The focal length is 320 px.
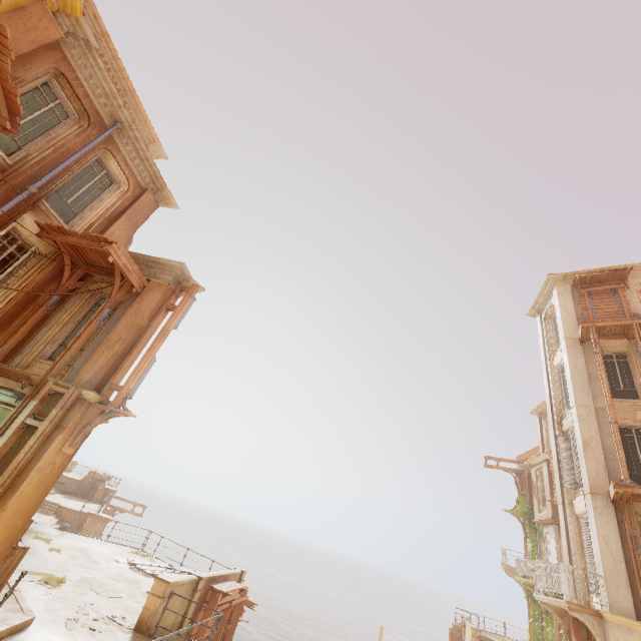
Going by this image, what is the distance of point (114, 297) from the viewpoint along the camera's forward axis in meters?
9.73

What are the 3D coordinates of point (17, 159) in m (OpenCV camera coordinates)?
(-8.37, -4.44, 8.86)

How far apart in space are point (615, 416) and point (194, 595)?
686 inches

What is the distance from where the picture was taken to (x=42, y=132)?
31.1ft

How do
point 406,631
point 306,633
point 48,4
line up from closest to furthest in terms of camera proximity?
1. point 48,4
2. point 306,633
3. point 406,631

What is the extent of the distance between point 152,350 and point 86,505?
2463 centimetres

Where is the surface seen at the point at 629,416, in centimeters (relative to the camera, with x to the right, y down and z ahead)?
(1375, 426, 1426)

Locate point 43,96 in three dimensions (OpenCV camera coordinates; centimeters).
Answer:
(-807, -653, 934)

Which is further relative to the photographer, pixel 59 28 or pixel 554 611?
pixel 554 611

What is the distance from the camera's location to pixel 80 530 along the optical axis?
20.4 m

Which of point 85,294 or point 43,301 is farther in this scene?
point 85,294

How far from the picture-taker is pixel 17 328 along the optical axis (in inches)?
359

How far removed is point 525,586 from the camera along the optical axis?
21953mm

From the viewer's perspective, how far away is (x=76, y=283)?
10492 millimetres

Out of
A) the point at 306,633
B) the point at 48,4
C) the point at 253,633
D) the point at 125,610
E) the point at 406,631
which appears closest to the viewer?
the point at 48,4

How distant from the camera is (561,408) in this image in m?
17.5

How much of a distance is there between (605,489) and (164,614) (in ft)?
54.6

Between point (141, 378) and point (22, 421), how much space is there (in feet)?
8.44

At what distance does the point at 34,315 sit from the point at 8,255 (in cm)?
312

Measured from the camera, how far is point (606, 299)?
1758 centimetres

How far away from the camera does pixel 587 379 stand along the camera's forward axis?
15680 mm

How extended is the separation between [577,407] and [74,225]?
22.1 m

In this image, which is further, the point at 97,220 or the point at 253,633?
the point at 253,633
